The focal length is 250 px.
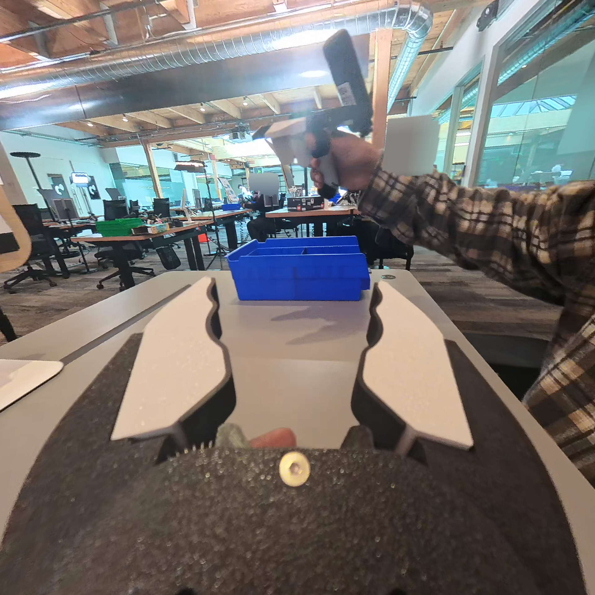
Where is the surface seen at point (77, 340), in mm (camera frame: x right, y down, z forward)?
(-381, 74, 431)

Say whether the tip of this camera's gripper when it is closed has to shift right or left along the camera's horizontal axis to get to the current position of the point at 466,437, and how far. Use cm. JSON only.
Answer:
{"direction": "right", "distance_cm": 4.1}

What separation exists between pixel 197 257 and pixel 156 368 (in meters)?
3.68

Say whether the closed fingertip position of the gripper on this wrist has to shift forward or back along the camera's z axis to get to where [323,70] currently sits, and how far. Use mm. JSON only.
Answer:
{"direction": "forward", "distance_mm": 3343}

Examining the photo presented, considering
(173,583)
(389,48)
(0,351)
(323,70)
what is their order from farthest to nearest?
(323,70)
(389,48)
(0,351)
(173,583)

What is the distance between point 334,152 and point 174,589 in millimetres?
425

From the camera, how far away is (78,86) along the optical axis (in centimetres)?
412.0

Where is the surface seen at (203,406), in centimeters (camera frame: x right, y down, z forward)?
(-2.4, 2.8, 6.5)

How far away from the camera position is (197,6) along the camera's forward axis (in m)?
3.21

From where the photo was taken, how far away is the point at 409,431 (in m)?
0.06

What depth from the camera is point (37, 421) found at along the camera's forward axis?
0.885ft

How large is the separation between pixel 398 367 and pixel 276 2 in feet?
14.73

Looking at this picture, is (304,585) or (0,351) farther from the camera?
(0,351)

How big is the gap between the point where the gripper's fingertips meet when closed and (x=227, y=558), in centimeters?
11.7

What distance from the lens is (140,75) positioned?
3872 millimetres

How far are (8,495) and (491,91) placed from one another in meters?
4.75

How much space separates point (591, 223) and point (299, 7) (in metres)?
4.27

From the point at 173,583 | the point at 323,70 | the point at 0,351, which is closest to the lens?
the point at 173,583

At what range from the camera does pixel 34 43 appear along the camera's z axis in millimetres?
3598

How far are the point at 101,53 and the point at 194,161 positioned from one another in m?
2.25

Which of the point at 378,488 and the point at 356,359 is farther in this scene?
the point at 356,359

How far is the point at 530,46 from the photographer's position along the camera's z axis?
2.75 m

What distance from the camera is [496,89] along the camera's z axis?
321.7cm

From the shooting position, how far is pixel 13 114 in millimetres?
4529

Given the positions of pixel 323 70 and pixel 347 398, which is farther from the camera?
pixel 323 70

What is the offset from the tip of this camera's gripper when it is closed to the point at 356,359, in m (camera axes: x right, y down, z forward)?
(0.081, 0.094, 0.196)

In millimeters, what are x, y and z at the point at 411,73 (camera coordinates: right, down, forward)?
(2264, -4445, 4949)
